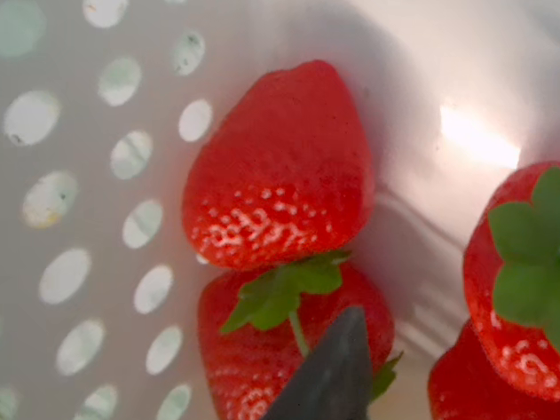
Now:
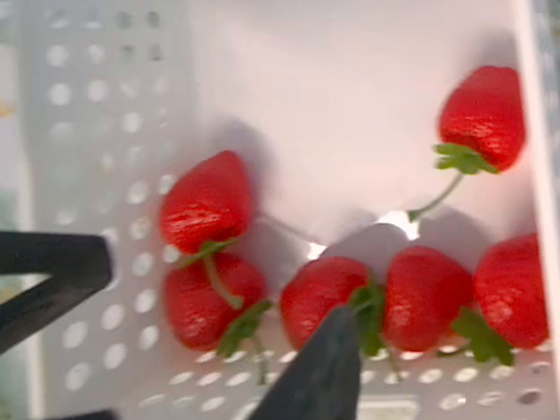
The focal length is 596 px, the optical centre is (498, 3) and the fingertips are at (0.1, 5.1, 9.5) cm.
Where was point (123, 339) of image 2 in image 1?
[124, 414]
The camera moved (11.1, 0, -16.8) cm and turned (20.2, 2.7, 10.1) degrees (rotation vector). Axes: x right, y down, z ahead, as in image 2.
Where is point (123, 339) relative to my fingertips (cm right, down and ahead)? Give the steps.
In image 1: (124, 414)
Lens distortion: small
Corrected for the turn = (124, 414) rotated by (-20.2, -2.7, -10.1) degrees = (36, 991)
Shift in y = 991 − 339 = 652 px
Pixels from centre = 991 − 3 = 988 px
Depth = (focal length × move down − pixels from centre × move ahead) / shift = (596 × 0 − 988 × (-16.8)) / 652 = (0 − (-16598.4)) / 652 = 16598.4 / 652 = 25.5 cm
Right of the camera ≈ -16.2 cm
Down from the camera ≈ 13.5 cm
From the fingertips = (right, down, depth) − fingertips = (-16.2, 13.5, 25.5) − (0.1, 5.1, 9.5) = (-16.3, 8.4, 16.0) cm
Would the fingertips close on that exact spot? no
